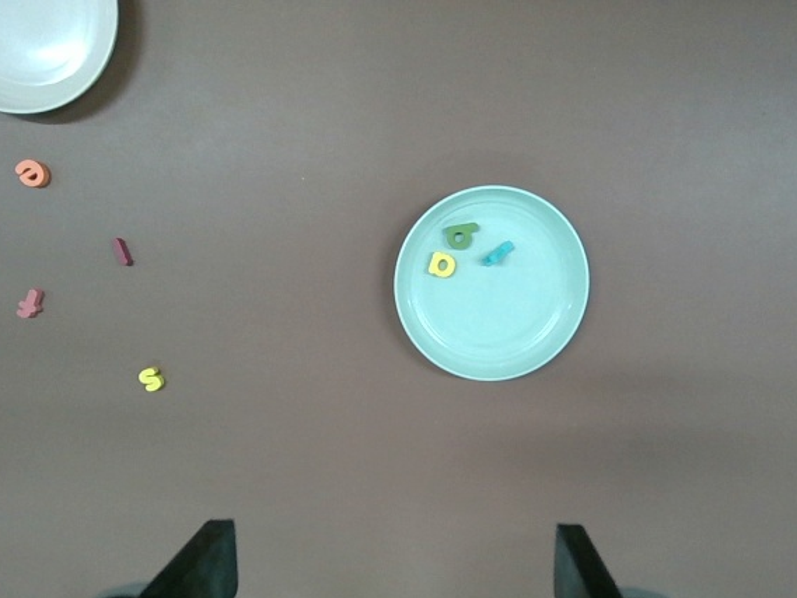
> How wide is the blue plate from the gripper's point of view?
About 0.198 metres.
